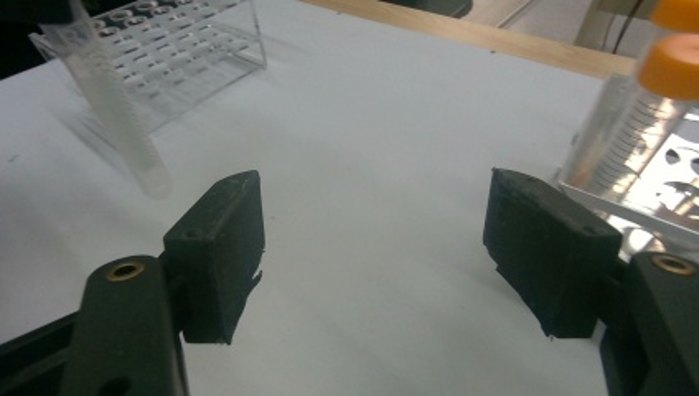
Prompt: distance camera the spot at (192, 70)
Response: Approximately 308 millimeters.

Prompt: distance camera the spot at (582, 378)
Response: Approximately 163 millimeters.

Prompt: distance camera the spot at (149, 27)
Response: Approximately 273 millimeters.

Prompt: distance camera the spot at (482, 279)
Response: Approximately 198 millimeters.

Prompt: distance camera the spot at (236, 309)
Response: Approximately 79 millimeters.

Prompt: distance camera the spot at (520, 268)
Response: Approximately 87 millimeters.

